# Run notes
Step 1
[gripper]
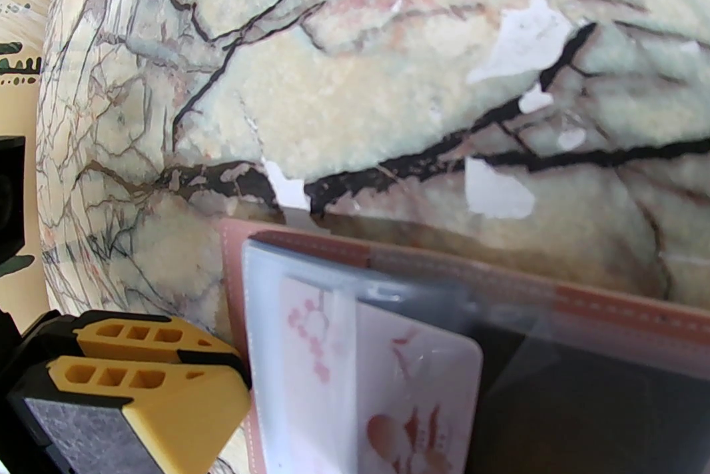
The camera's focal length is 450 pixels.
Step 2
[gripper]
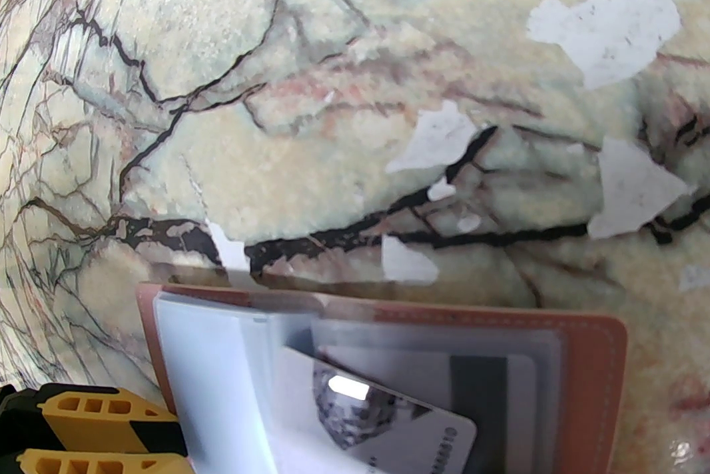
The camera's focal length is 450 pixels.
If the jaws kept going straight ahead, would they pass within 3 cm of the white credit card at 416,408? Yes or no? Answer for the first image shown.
yes
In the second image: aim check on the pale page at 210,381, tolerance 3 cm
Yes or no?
no
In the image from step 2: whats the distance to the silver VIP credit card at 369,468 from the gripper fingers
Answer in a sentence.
From the fingertips, the distance to the silver VIP credit card at 369,468 comes to 2.4 cm.
